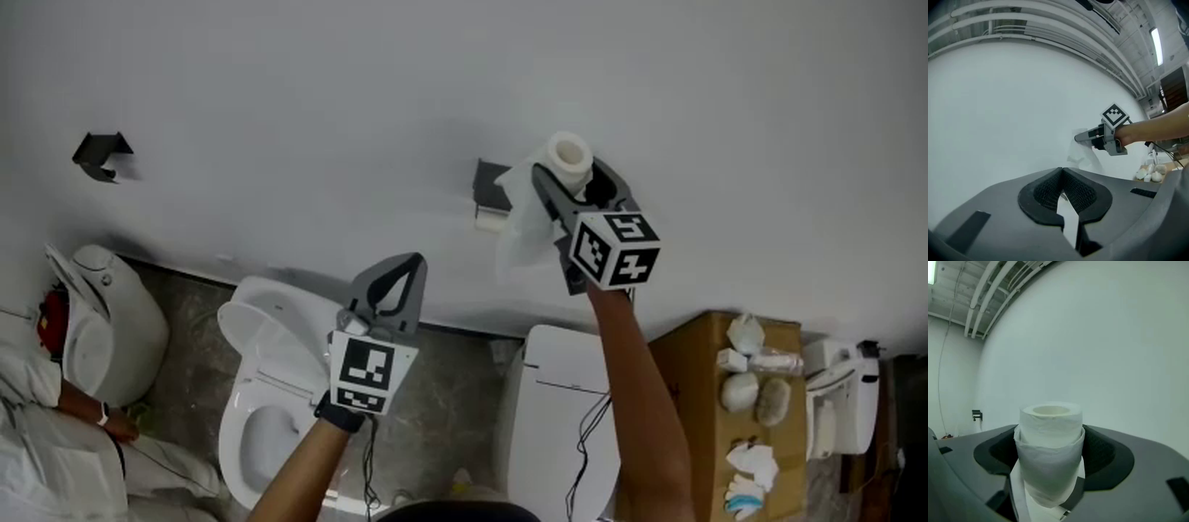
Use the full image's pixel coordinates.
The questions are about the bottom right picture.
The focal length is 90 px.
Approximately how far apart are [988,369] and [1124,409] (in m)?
1.056

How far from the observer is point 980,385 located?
97.9cm

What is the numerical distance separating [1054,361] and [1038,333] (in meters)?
0.185

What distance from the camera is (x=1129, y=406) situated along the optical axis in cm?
14.8

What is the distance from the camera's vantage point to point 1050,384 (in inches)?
10.26

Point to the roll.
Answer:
(1051,436)

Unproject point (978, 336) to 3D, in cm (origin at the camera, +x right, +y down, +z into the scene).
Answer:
(-187.2, -126.5, 138.6)

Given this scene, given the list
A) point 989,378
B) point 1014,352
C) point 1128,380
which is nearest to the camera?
point 1128,380

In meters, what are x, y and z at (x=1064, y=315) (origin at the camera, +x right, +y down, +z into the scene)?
(0.027, -0.270, 0.255)

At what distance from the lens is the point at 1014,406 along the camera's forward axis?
0.366m

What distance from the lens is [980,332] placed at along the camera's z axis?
129.8cm

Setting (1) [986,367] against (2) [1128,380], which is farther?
(1) [986,367]

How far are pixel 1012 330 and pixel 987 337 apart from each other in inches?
61.90

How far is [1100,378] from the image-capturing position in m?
0.185

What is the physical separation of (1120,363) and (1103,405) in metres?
0.095

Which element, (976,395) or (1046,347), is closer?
(1046,347)

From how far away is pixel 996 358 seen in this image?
63.5 centimetres

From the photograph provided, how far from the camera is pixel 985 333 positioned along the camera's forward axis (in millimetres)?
1239
